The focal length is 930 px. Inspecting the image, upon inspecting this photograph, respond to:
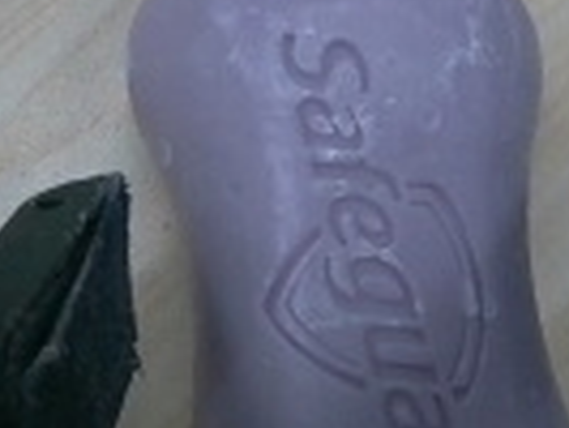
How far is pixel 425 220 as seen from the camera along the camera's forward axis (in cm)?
9.9

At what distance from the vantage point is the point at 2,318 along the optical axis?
7.0 centimetres

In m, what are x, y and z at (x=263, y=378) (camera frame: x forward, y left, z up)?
(0.098, 0.002, -0.017)

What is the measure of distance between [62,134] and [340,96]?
0.047 metres

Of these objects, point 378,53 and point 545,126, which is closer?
point 378,53

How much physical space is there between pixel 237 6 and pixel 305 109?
15 millimetres

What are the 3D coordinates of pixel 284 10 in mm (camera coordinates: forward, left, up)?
(104, 0, 23)

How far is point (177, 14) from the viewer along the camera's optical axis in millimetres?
108

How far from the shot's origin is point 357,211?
9.9 centimetres

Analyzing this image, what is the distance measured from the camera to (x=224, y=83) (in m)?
0.104

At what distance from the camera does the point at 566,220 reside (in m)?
0.136

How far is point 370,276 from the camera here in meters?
0.098

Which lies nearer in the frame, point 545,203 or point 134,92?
point 134,92

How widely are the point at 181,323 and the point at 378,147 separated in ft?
0.136

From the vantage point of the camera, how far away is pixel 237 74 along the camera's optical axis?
103 millimetres

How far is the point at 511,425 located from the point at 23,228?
0.173 ft

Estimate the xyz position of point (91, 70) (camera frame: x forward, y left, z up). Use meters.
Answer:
(0.132, 0.027, 0.020)

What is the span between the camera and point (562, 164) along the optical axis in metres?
0.138

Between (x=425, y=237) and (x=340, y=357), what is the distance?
1.6 cm

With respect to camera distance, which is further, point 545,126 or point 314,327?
point 545,126

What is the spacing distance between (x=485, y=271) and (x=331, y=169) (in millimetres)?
20
